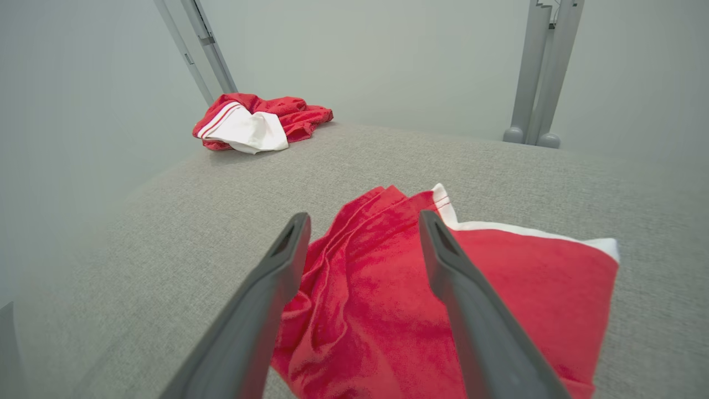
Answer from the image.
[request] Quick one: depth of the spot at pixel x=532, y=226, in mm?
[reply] 218 mm
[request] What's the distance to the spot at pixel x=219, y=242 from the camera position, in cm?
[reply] 27.7 cm
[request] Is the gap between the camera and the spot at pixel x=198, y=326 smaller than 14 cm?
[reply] nope
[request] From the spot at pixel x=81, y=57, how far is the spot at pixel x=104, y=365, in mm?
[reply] 894 mm
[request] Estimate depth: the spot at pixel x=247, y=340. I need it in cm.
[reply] 6.0 cm
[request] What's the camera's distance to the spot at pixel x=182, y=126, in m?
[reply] 0.963 m
